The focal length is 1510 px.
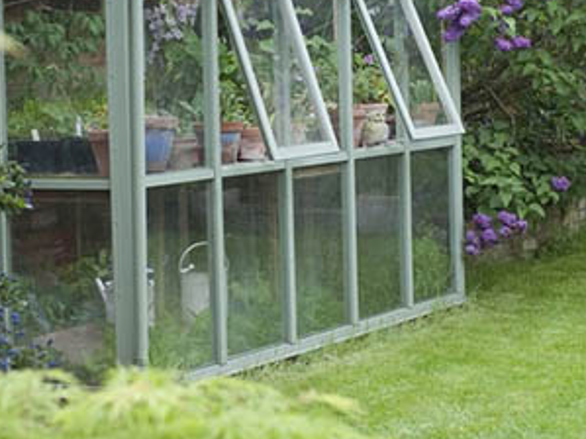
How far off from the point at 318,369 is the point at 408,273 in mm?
1526

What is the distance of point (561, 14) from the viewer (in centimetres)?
999

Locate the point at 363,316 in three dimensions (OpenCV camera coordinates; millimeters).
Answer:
(410, 562, 8787)

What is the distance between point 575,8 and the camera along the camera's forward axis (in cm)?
1017

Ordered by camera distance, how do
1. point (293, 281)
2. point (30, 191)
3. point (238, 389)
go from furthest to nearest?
1. point (293, 281)
2. point (30, 191)
3. point (238, 389)

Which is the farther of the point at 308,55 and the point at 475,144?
the point at 475,144

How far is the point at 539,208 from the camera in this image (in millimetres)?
10403

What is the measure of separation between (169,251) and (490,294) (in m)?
3.35

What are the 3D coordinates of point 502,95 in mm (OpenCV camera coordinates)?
(1504, -893, 10801)

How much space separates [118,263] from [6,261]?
0.64 meters

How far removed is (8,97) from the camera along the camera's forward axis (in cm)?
728

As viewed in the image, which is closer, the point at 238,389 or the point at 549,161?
the point at 238,389

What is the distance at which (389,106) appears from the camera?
898 cm

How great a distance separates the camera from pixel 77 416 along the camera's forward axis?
3070 mm

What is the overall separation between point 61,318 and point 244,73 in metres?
1.54

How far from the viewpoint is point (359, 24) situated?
8778 mm

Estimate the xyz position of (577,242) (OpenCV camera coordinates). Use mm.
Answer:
(2218, 175, 11799)

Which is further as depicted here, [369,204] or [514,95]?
[514,95]

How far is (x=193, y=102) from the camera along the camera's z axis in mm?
7302

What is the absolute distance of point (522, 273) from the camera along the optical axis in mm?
10662

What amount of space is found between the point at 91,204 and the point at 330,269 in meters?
1.84

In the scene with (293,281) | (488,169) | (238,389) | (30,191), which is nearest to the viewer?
(238,389)

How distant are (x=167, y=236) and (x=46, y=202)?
0.60 m
